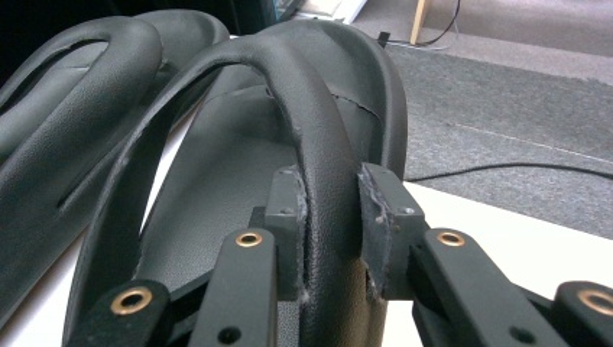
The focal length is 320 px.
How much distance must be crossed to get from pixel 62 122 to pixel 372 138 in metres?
0.136

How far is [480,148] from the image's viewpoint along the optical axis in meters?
1.110

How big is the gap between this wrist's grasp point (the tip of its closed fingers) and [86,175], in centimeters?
11.5

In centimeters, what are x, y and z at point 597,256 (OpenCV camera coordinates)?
(27.1, 7.7, 29.0)

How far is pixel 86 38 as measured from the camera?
0.167m

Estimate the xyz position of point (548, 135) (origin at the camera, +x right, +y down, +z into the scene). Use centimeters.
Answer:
(86.4, -13.5, 110.9)

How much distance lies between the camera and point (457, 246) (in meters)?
0.068

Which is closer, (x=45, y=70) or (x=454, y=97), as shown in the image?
(x=45, y=70)

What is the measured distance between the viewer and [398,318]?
0.281 metres

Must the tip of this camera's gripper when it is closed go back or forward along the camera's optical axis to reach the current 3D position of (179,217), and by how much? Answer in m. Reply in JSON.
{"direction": "forward", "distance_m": 0.049}

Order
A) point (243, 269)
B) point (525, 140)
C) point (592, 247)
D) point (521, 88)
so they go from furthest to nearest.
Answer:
point (521, 88) > point (525, 140) > point (592, 247) > point (243, 269)

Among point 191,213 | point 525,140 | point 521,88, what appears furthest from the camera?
point 521,88

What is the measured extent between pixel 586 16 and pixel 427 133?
101.7 centimetres

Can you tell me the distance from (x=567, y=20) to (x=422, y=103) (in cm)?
84.6

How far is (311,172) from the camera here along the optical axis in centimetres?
9.2

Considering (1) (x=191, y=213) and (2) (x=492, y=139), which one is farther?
(2) (x=492, y=139)

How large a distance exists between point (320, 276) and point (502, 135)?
1.272 metres

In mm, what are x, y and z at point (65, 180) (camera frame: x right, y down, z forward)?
(-107, 3, 139)

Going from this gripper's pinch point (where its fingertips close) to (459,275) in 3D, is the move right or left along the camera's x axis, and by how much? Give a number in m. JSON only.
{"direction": "right", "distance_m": 0.020}

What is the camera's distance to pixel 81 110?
5.43 inches

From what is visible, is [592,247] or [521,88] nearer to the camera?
[592,247]

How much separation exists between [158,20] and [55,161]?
5.25 inches

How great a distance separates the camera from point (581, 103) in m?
1.165

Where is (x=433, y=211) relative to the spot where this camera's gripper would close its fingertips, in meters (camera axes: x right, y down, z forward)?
(0.125, 0.034, 0.218)

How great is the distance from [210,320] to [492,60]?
1.600 metres

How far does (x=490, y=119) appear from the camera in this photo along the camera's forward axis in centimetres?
117.1

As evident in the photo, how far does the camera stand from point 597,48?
1.302 meters
